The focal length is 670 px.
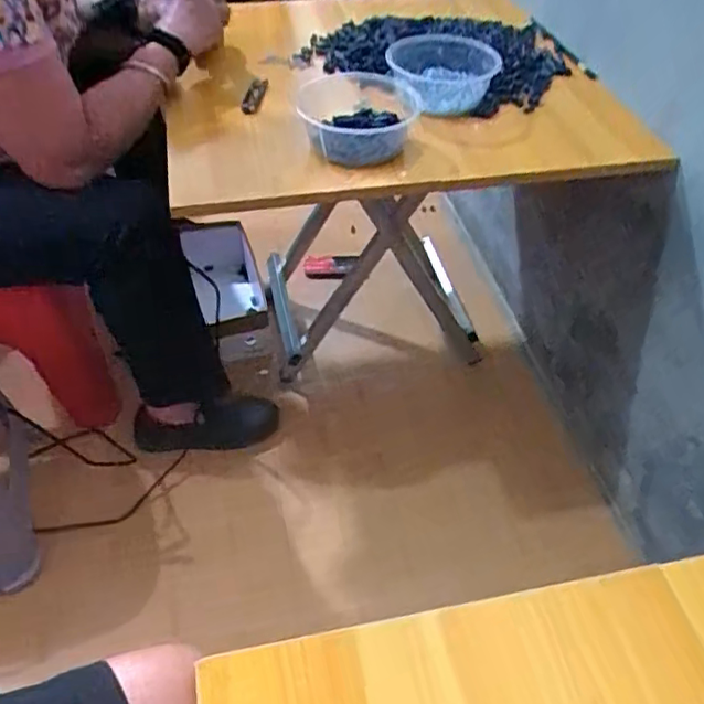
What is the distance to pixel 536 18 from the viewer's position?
105.7 cm

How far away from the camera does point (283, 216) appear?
137.7 cm

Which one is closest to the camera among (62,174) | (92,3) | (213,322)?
(62,174)

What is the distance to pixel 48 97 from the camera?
89.0cm

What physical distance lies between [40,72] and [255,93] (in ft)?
0.953

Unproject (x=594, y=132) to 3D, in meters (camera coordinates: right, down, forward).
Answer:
(0.324, -0.293, 0.901)

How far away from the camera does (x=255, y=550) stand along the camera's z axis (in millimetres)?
1049

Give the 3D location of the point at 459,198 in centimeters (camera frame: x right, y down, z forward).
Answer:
(24.5, -35.1, 153.3)

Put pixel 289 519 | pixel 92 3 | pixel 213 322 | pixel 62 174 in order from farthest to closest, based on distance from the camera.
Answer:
pixel 92 3, pixel 213 322, pixel 289 519, pixel 62 174

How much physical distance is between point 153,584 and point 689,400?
2.658 feet

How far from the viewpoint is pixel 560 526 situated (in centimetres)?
107.1

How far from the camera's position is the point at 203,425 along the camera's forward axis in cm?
118.4

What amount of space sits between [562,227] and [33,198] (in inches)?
37.14

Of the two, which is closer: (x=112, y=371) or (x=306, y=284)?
(x=112, y=371)

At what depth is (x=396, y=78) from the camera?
90.6 cm

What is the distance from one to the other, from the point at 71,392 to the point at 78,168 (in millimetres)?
404

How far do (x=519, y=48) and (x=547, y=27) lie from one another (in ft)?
0.358

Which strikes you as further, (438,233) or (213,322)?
(438,233)

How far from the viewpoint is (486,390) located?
125.6cm

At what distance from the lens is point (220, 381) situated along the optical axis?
115.9 cm

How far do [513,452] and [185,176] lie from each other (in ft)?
2.334

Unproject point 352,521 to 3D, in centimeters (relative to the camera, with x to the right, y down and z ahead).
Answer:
(0.1, 27.8, 110.4)
